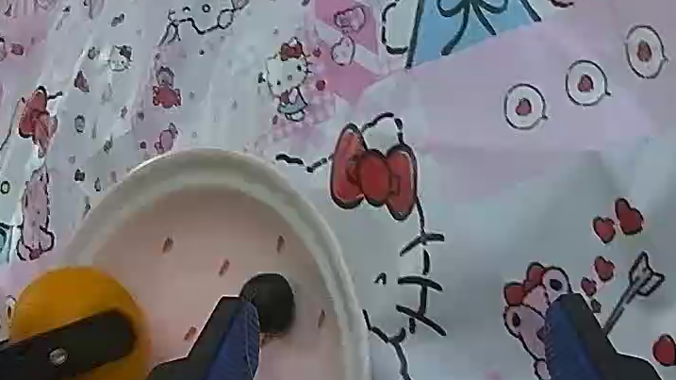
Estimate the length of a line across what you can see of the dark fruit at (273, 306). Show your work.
Actual size ≈ 2.6 cm
Opposite edges: (256, 274), (288, 332)
Size in the image = sqrt((288 - 256)^2 + (332 - 274)^2) = 66 px
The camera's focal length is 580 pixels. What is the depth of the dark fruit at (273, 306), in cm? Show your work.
Depth = focal length * actual size / size in the image = 580 * 2.6 / 66 = 22.8 cm
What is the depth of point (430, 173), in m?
0.198
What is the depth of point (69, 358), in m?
0.172
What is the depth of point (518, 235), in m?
0.176
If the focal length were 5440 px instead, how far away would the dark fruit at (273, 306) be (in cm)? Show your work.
Depth = focal length * actual size / size in the image = 5440 * 2.6 / 66 = 214.3 cm
